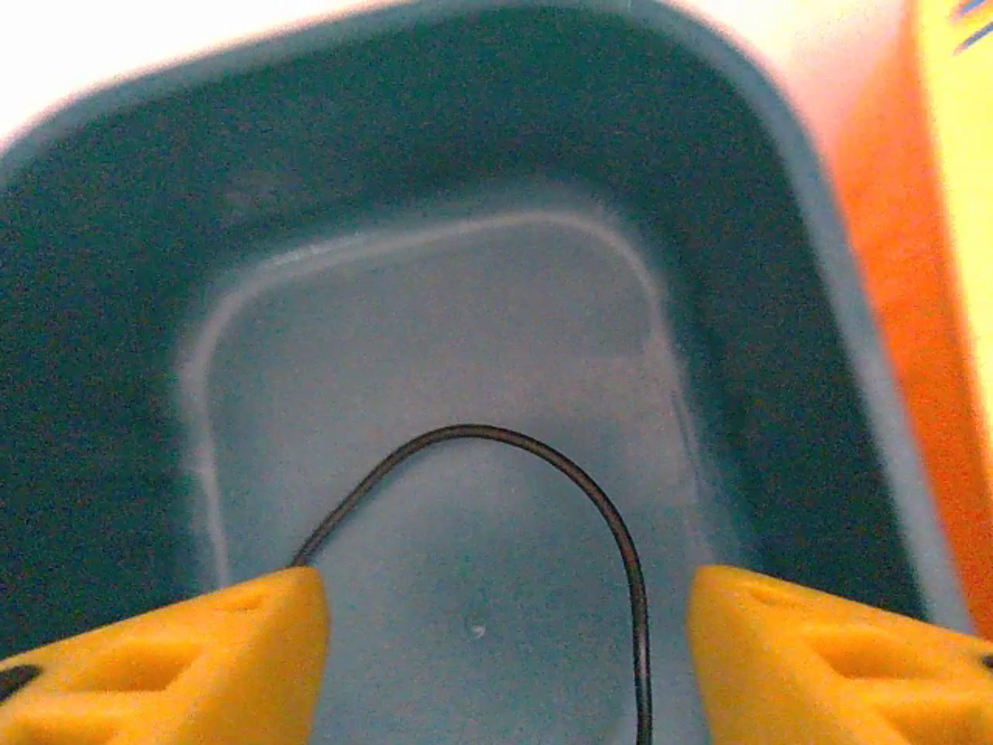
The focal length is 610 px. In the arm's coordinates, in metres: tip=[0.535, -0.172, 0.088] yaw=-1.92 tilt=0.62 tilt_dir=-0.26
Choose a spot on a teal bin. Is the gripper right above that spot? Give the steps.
Teal bin: at (321, 244)
Going straight down, the gripper lands at: (524, 548)
Offset right in the image: about -0.053 m
Offset up in the image: about 0.081 m
Image right, in the arm's axes = (cos(yaw), sin(yaw)) = (cos(-1.92), sin(-1.92)) = (-0.342, -0.940)
Image up, in the arm's axes = (-sin(yaw), cos(yaw)) = (0.940, -0.342)
Move = offset right * image right + offset up * image up = -0.053 * (-0.342, -0.940) + 0.081 * (0.940, -0.342) = (0.094, 0.022) m
New position = tip + move = (0.535, -0.172) + (0.094, 0.022) = (0.629, -0.150) m
Distance to move = sqrt(0.094^2 + 0.022^2) = 0.097 m
Lined up (within 0.02 m)? 0.097 >= 0.02, so no
